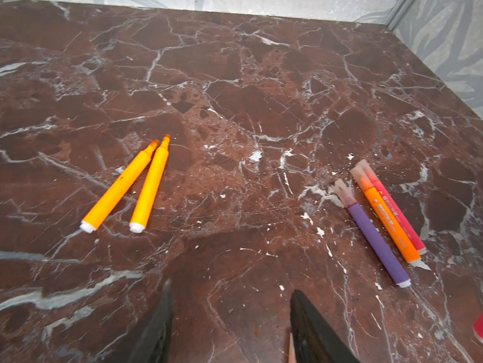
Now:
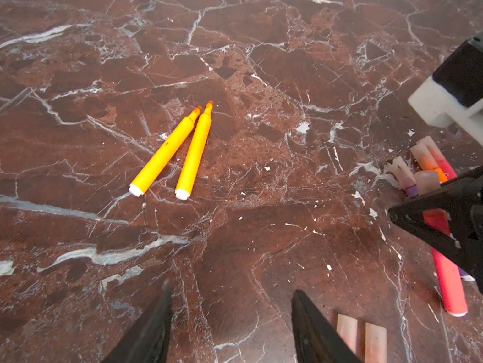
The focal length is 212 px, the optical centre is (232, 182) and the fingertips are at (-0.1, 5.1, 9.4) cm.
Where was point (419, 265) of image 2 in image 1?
[362, 277]
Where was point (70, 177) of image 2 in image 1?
[15, 217]
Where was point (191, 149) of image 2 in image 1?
[147, 181]
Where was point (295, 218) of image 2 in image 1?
[250, 242]
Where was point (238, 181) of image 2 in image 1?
[194, 210]
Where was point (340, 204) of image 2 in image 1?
[291, 225]
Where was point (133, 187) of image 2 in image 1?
[84, 223]
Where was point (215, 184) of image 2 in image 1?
[172, 214]
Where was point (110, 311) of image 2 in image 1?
[54, 360]
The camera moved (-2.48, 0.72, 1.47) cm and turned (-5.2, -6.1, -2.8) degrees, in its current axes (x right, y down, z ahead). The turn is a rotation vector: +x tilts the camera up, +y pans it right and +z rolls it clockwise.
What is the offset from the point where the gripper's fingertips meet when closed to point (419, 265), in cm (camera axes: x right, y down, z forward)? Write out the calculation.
Same point in image 1: (362, 277)
Lens distortion: small
Without the rotation = (362, 277) rotated by (5.2, 6.1, 2.8) degrees = (385, 268)
Parallax in x = 385 - 419 = -34 px
Pixels from centre = 385 - 232 = 153 px
Depth = (focal length · move right - pixels from centre · move ahead) / parallax = (212 · (-2.48) - 153 · 1.47) / (-34) = (-525.76 - 224.91) / (-34) = -750.67 / (-34) = 22.1 cm
Right of the camera ≈ 19.6 cm
Down from the camera ≈ 8.1 cm
From the fingertips = (right, down, depth) - fingertips = (19.6, 8.1, 22.1) - (-0.1, 5.1, 9.4) = (19.7, 3.0, 12.7) cm
Between the fingers? no
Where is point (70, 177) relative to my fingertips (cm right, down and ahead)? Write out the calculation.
Same point in image 1: (15, 217)
Lens distortion: small
Without the rotation = (15, 217) rotated by (5.2, 6.1, 2.8) degrees = (57, 186)
Parallax in x = 57 - 70 = -13 px
Pixels from centre = 57 - 232 = -175 px
Depth = (focal length · move right - pixels from centre · move ahead) / parallax = (212 · (-2.48) - (-175) · 1.47) / (-13) = (-525.76 - (-257.25)) / (-13) = -268.51 / (-13) = 20.7 cm
Right of the camera = (x - centre x) · depth / focal length = (70 - 232) · 20.7 / 212 = -15.8 cm
Down from the camera = (y - centre y) · depth / focal length = (177 - 182) · 20.7 / 212 = -0.5 cm
From the fingertips = (right, down, depth) - fingertips = (-15.8, -0.5, 20.7) - (-0.1, 5.1, 9.4) = (-15.7, -5.6, 11.3) cm
Between the fingers? no
